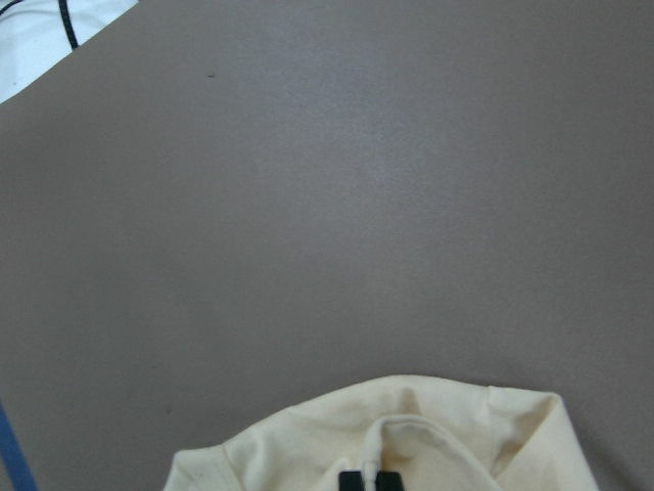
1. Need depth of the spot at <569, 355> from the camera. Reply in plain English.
From the look of it, the spot at <569, 355> is 190 mm from the camera.
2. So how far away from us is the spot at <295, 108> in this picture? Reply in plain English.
The estimated depth of the spot at <295, 108> from the camera is 248 mm.
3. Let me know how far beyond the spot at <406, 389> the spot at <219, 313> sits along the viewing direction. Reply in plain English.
The offset in depth of the spot at <219, 313> relative to the spot at <406, 389> is 30 mm.
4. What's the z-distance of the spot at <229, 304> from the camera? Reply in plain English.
The camera sees the spot at <229, 304> at a depth of 223 mm.
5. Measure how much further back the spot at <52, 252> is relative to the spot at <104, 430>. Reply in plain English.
Subtracting the depth of the spot at <104, 430> from that of the spot at <52, 252> gives 33 mm.
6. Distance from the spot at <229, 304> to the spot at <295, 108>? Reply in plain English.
The spot at <295, 108> and the spot at <229, 304> are 107 mm apart.
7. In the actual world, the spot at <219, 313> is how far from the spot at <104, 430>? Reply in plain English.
Taking depth into account, the spot at <219, 313> and the spot at <104, 430> are 74 mm apart.
